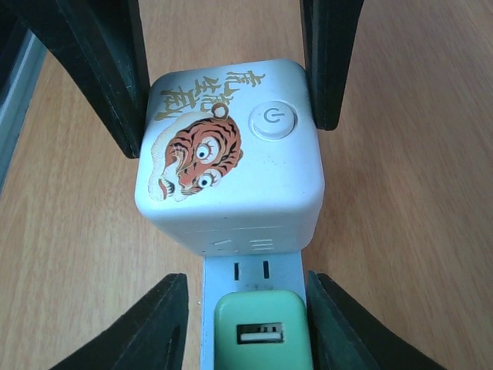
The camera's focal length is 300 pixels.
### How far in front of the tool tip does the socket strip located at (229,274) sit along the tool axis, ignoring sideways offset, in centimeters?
2.9

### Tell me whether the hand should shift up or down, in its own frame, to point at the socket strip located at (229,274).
down

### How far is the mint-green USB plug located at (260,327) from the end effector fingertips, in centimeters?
1.7

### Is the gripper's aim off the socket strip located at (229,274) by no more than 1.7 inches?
Yes.

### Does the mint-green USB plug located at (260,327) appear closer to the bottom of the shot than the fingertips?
Yes.

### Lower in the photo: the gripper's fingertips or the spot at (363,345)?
The spot at (363,345).

